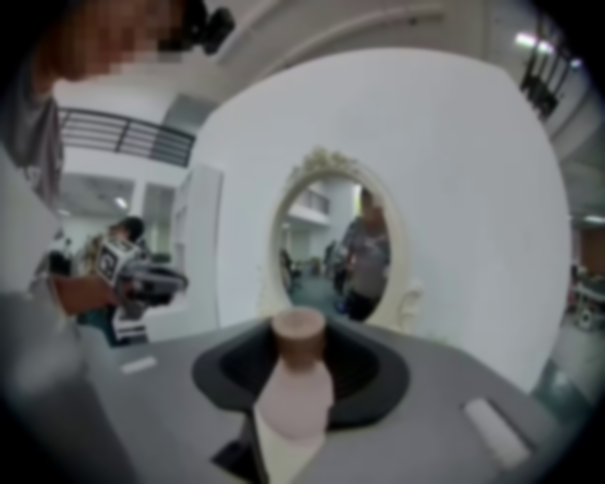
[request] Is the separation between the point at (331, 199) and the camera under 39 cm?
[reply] no
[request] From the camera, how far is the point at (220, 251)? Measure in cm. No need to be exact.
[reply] 104 cm
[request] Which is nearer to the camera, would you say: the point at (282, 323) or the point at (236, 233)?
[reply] the point at (282, 323)
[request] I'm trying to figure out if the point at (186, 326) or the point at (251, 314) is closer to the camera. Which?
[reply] the point at (251, 314)
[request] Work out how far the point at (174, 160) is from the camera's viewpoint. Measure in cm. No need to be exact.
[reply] 232 cm
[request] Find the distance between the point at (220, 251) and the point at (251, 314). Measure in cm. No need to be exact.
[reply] 56 cm
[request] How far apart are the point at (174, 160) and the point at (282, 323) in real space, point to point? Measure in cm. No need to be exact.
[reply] 397 cm
